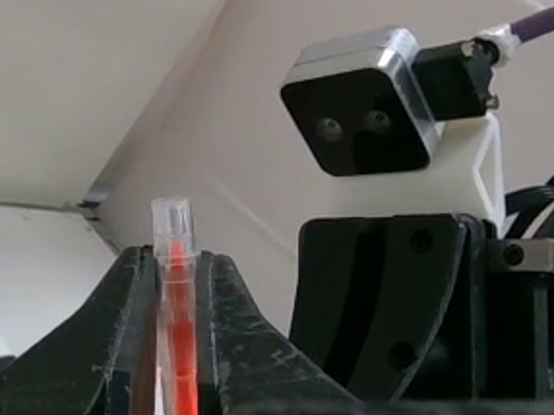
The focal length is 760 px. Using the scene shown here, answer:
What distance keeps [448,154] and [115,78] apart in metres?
0.735

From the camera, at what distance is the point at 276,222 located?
96.7cm

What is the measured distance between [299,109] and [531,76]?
0.639 m

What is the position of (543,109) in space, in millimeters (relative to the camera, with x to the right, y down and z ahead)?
(276, -103, 811)

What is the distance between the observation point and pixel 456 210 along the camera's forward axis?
0.231 m

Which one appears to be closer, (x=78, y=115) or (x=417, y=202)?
(x=417, y=202)

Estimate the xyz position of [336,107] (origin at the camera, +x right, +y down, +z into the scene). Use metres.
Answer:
(0.018, -0.031, 0.237)

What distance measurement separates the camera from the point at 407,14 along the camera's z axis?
88.1 centimetres

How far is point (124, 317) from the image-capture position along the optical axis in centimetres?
10.4

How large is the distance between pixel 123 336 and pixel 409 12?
83.7 centimetres

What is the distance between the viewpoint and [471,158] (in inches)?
9.17

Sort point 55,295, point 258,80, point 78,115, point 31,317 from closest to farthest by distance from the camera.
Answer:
point 31,317
point 55,295
point 78,115
point 258,80

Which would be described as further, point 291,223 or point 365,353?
point 291,223

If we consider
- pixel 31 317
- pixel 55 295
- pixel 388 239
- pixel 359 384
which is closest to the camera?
pixel 359 384

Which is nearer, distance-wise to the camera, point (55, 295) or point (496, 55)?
point (496, 55)

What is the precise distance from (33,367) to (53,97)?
825mm

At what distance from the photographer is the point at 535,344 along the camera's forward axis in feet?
0.702

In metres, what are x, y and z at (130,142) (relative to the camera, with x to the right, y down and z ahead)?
(-0.207, -0.092, 1.055)

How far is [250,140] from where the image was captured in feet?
3.246

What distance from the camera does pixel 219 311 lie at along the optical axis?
108 mm

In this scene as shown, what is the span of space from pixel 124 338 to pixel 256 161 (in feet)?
2.921

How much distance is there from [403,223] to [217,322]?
0.123 m

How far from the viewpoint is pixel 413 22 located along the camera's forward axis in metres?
0.877
